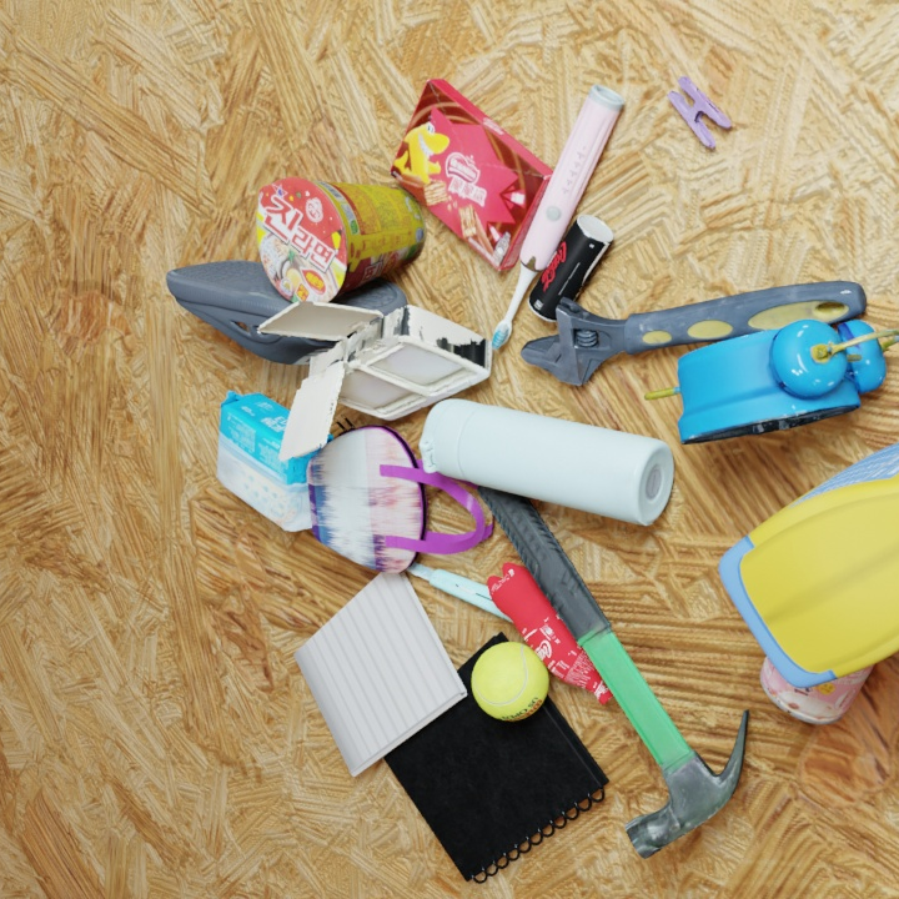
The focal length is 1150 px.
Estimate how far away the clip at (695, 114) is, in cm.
77.4
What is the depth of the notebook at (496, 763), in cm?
106.8
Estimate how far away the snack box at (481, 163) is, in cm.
89.5
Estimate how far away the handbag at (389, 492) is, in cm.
101.3
